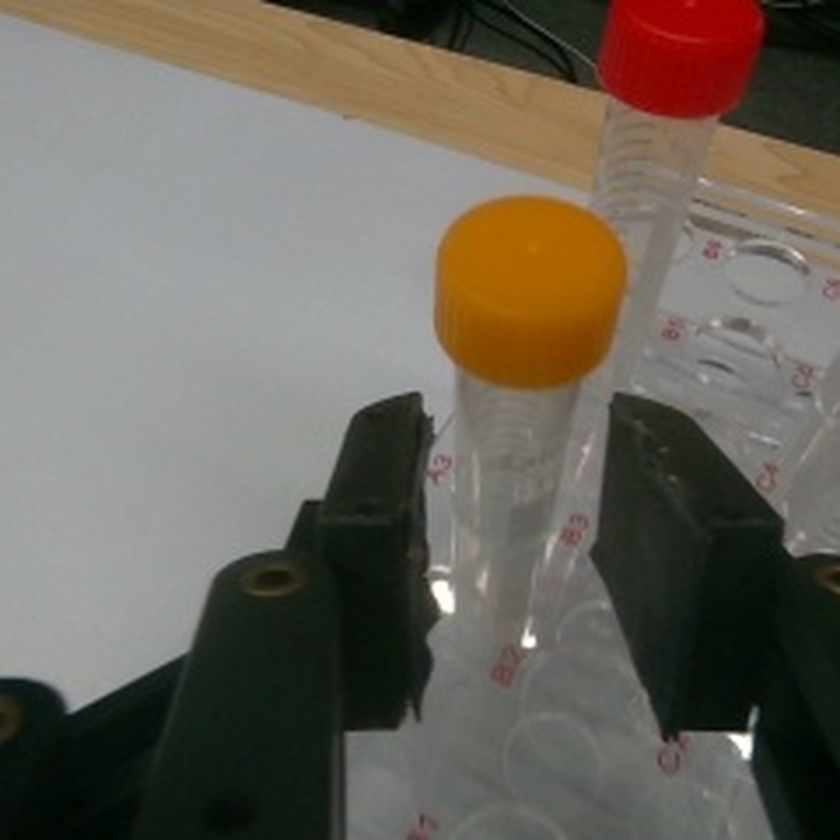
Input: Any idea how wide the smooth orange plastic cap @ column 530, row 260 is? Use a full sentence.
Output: The smooth orange plastic cap @ column 530, row 260 is roughly 19 mm across.
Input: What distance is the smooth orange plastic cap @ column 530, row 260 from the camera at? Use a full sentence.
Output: The picture puts the smooth orange plastic cap @ column 530, row 260 at a depth of 81 mm.
